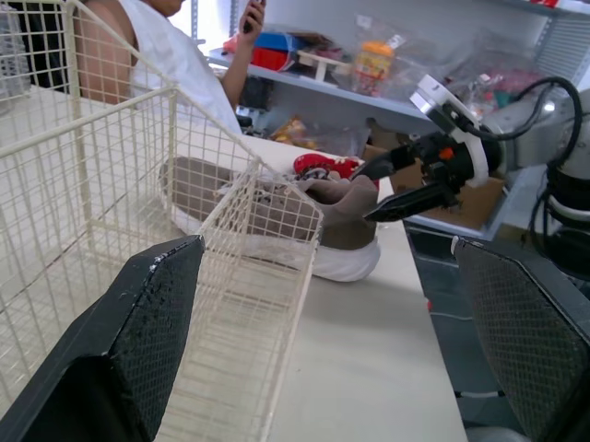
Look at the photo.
Depth-wise, of pixel (397, 204) and pixel (119, 427), the nearer is pixel (119, 427).
Given pixel (359, 209) and pixel (187, 415), the farther one from the lens is pixel (359, 209).
With pixel (156, 403) set to zero depth, pixel (315, 371) sits at twenty-four centimetres.
Pixel (251, 379) sits twenty-nine centimetres from the camera.
The distance from pixel (187, 415) to pixel (119, 427) is twenty-two centimetres.
